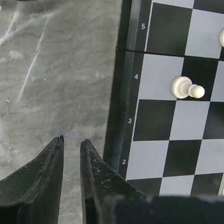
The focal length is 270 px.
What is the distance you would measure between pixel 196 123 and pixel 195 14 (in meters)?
0.082

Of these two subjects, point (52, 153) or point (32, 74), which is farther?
point (32, 74)

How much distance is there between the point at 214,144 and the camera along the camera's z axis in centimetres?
23.5

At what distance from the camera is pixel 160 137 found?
8.29 inches

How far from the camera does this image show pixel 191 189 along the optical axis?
0.239m

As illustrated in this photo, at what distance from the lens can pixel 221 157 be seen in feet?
0.794

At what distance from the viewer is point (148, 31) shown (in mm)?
183

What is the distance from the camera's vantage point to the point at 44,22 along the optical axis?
169mm

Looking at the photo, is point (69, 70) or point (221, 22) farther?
point (221, 22)

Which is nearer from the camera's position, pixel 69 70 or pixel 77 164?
pixel 69 70

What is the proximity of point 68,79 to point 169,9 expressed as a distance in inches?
3.24

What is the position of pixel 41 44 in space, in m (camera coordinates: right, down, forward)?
(-0.046, -0.044, 0.172)

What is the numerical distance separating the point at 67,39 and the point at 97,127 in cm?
6.8

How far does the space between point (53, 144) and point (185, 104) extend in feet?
0.393

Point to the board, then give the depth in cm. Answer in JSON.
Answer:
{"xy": [124, 84], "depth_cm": 19.0}

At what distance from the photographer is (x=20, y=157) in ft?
0.612

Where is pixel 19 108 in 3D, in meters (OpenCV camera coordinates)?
(-0.063, -0.002, 0.177)

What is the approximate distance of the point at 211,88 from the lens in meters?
0.217
